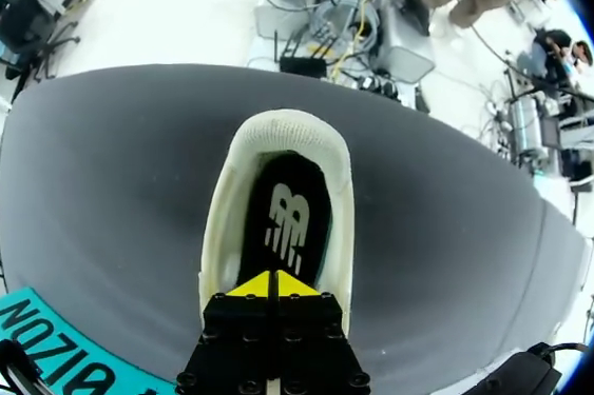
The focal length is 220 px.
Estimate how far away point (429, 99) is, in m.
0.944
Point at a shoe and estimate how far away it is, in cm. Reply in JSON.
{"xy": [282, 203], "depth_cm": 13.1}
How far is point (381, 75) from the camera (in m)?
0.809
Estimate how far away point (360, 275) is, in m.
0.183
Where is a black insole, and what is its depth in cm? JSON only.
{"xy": [287, 225], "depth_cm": 13.3}
